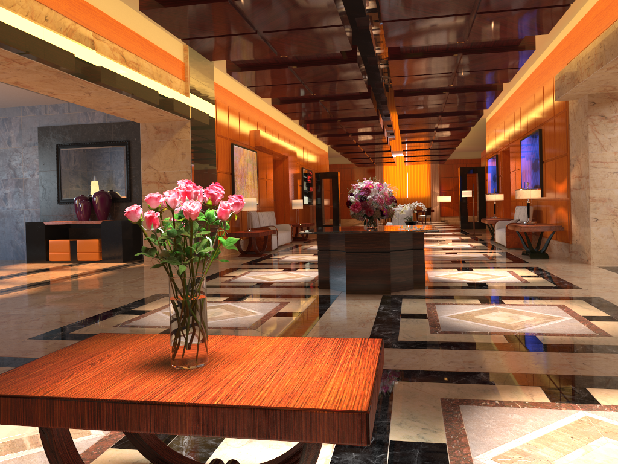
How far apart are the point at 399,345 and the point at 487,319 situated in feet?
4.06

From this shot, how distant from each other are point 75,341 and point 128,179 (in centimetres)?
768

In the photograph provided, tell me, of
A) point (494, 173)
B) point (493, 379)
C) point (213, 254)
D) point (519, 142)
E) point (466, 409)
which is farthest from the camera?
point (494, 173)

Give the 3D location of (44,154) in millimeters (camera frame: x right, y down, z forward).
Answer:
(-5892, -1253, 11933)

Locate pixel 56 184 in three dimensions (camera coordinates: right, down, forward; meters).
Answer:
(-5.62, -0.58, 11.89)

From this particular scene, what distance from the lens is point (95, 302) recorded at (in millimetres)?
6112

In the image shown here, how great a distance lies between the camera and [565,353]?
3615 mm

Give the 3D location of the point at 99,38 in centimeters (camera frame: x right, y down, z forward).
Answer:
(-289, -238, 740)

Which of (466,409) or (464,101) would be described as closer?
(466,409)

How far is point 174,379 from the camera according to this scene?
1.58m

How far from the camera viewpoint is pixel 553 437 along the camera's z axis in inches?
91.9

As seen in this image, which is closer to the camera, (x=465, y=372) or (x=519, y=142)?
(x=465, y=372)

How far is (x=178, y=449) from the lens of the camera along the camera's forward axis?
231 centimetres

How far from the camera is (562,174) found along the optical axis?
994 centimetres

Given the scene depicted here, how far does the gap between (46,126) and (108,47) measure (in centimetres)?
526

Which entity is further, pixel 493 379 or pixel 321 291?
pixel 321 291

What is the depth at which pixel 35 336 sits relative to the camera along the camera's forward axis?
14.8 feet

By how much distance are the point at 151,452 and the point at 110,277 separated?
7.07 metres

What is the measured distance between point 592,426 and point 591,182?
23.2ft

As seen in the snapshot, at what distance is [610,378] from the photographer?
3091mm

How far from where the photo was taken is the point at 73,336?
449 centimetres

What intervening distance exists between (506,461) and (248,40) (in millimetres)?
6213

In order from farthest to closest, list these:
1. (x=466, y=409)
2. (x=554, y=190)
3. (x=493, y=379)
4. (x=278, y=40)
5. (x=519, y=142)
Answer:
(x=519, y=142), (x=554, y=190), (x=278, y=40), (x=493, y=379), (x=466, y=409)
